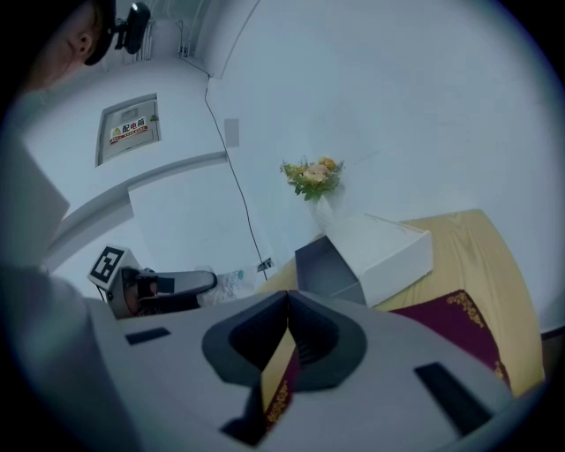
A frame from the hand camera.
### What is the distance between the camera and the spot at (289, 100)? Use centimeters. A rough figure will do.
roughly 44 centimeters

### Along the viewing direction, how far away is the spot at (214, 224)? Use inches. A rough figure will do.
roughly 30 inches

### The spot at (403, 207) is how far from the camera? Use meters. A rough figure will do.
roughly 0.32 meters

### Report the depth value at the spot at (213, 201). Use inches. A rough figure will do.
roughly 30 inches

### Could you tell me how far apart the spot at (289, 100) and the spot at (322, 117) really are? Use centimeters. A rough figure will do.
roughly 20 centimeters

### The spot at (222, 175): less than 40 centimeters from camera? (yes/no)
no

